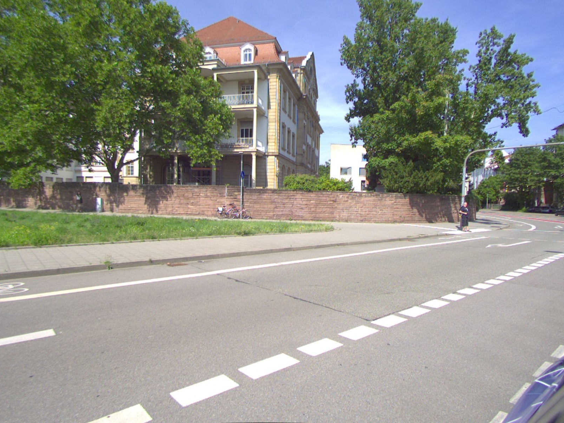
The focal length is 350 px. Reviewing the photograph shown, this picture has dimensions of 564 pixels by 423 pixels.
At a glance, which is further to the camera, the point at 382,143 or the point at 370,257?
the point at 382,143

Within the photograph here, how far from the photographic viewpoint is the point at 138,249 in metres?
9.83

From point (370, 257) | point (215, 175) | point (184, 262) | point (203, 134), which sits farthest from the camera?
point (215, 175)

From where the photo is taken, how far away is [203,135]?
2587 centimetres

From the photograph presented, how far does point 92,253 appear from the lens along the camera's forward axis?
8913mm

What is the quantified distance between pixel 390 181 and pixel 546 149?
6338 cm

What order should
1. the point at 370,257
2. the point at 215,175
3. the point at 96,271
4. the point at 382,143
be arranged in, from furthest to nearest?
the point at 215,175
the point at 382,143
the point at 370,257
the point at 96,271

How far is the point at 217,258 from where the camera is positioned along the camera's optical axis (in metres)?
9.74

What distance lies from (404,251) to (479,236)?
9.55 m

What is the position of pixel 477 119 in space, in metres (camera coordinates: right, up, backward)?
(16.44, 7.50, -30.30)

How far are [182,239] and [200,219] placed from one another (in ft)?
33.7

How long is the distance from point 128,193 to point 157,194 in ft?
8.62

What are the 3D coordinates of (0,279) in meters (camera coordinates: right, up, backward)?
(-5.42, -1.26, -6.51)

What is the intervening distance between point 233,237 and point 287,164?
29963mm

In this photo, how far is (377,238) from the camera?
1563 cm

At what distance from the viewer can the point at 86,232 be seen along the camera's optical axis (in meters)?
12.9

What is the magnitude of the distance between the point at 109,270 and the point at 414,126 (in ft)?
89.7

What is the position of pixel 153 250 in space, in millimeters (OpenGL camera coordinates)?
(-3705, -1063, -9900)

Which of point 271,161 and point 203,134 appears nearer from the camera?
point 203,134

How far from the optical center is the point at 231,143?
36.3 m

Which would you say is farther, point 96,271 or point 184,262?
point 184,262

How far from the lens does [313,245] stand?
12.6 meters

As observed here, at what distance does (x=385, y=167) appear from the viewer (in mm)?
34920
